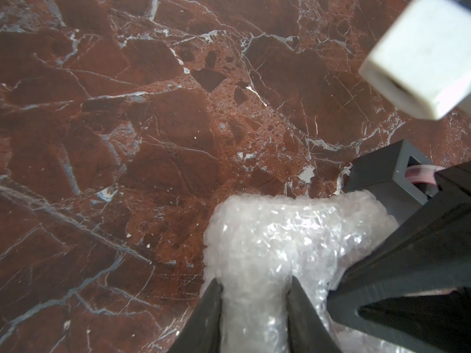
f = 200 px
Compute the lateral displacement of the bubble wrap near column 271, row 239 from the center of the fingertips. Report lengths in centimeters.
0.8 cm right
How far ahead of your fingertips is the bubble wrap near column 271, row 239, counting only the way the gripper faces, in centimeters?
0.5 cm
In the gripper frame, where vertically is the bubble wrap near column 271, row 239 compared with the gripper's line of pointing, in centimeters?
2.4 cm up
